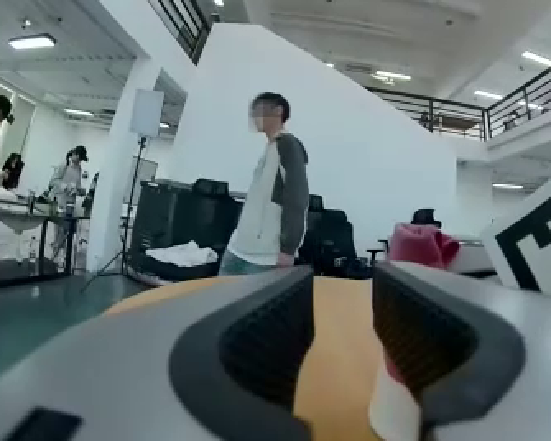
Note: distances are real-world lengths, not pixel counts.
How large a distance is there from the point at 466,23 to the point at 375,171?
5.68m

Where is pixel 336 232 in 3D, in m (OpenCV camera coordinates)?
(0.688, 0.159, 2.878)

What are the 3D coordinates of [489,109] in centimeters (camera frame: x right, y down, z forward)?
(514.3, -243.1, 415.7)

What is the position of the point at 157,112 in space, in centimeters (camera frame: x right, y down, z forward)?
(-108.9, -87.8, 205.6)

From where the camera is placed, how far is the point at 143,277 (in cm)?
232.3

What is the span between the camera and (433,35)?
4.67m

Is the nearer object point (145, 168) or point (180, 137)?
point (180, 137)

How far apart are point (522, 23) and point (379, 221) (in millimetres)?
5682

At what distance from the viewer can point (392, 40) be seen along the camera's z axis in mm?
5383

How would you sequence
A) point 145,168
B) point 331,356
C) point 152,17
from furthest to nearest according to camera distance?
point 145,168 → point 152,17 → point 331,356

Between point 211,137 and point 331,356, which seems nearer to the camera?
point 331,356

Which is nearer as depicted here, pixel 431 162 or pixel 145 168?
pixel 431 162

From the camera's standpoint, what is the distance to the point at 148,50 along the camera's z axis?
236.3 centimetres

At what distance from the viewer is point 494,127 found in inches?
170.43

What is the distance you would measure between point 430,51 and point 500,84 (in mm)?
2740

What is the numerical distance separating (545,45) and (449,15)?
2866 mm

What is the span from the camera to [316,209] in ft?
8.85

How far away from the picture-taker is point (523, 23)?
246.8 centimetres

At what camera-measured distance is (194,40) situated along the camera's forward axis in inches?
129.65

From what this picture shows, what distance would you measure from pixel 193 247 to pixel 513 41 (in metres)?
7.30

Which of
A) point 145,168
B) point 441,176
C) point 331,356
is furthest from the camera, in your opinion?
point 145,168

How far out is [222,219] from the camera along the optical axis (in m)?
2.50

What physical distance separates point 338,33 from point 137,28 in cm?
601.2
